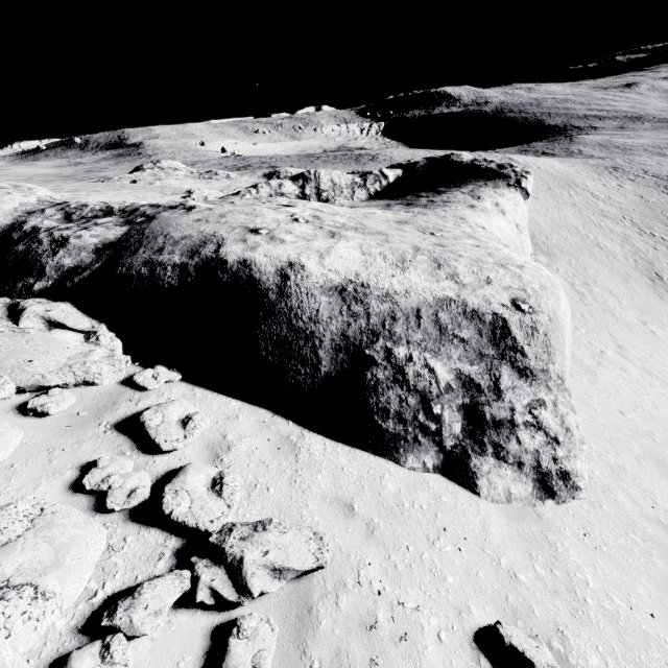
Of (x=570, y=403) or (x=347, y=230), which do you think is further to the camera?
(x=347, y=230)

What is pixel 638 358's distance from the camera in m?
18.4

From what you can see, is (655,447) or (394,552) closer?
(394,552)

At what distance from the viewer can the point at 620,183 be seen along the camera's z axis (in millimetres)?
52750

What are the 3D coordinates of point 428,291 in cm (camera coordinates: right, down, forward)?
(190, -85, 673)

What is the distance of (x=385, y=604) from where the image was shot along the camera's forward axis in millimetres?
3855

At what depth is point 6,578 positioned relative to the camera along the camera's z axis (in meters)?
3.05

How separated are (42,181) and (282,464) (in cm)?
6114

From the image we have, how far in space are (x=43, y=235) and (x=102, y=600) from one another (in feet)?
26.6

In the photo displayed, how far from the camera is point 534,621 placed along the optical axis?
409cm

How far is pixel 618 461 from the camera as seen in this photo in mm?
7863

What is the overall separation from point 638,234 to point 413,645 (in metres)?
51.1

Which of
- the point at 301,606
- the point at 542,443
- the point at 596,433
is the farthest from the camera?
the point at 596,433

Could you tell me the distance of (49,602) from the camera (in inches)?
118

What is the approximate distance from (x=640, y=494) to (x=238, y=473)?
815 centimetres

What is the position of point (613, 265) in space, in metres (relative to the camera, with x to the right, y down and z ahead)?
(26.83, -6.57, 32.09)

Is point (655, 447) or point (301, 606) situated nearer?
point (301, 606)

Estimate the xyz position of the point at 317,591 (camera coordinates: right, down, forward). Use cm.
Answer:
(-18, 294, 381)

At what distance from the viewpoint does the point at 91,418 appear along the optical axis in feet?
16.8

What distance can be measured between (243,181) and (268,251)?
3135cm

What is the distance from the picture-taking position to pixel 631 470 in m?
7.70

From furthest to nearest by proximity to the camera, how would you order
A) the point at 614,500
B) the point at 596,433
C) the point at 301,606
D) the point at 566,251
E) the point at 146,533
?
the point at 566,251 > the point at 596,433 > the point at 614,500 > the point at 146,533 > the point at 301,606

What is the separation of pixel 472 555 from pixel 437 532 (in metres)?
0.51
